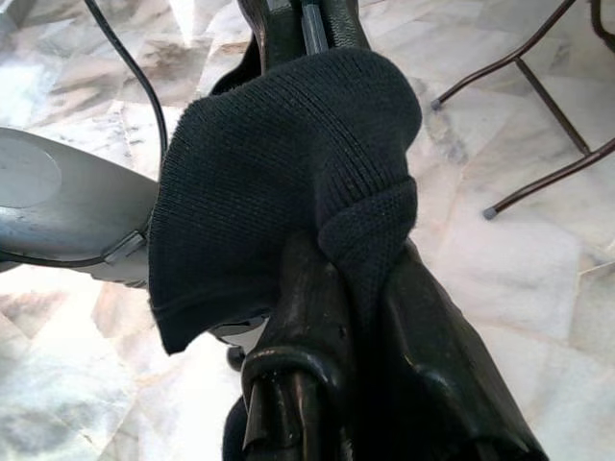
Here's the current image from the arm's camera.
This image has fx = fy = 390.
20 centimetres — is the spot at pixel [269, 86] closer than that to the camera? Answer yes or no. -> yes
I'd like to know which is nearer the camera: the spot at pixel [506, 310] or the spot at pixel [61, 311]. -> the spot at pixel [506, 310]
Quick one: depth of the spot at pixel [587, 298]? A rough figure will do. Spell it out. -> eighty-one centimetres
